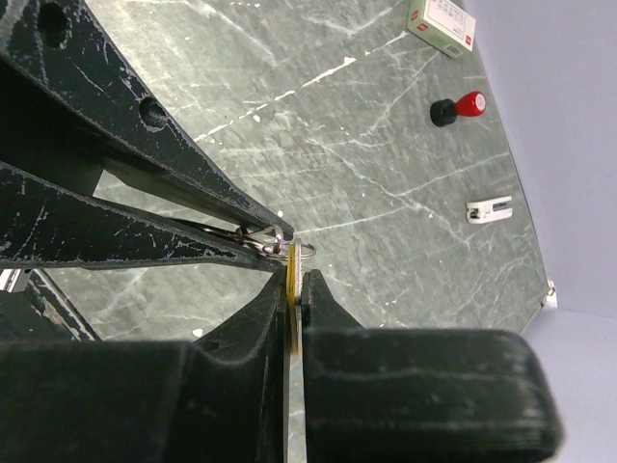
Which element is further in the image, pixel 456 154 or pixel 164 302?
pixel 456 154

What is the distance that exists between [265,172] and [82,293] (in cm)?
22.0

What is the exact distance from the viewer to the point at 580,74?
587 mm

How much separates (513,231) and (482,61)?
32.1 cm

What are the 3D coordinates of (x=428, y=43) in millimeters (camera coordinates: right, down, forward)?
(175, -287, 584)

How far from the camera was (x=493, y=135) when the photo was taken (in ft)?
2.25

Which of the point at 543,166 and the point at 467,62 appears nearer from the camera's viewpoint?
the point at 467,62

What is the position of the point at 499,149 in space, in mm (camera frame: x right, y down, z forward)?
(341, -146, 698)

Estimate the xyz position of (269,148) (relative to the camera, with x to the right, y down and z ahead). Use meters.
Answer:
(-0.054, -0.093, 0.440)

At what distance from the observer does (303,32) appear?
46.1 cm

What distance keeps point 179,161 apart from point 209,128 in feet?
1.02

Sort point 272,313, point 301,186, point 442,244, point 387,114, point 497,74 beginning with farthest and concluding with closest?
1. point 497,74
2. point 442,244
3. point 387,114
4. point 301,186
5. point 272,313

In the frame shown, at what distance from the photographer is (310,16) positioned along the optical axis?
1.532 ft

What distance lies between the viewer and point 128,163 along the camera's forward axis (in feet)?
0.36

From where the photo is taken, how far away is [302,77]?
1.518ft

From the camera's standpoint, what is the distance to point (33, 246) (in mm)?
80

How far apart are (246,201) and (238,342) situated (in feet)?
0.22

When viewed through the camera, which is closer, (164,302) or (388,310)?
(164,302)

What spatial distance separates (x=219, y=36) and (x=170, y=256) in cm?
36.4

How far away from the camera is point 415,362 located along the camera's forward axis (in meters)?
0.04

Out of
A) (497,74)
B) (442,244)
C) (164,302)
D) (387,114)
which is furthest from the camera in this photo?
(497,74)

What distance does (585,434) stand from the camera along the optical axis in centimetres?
59.1
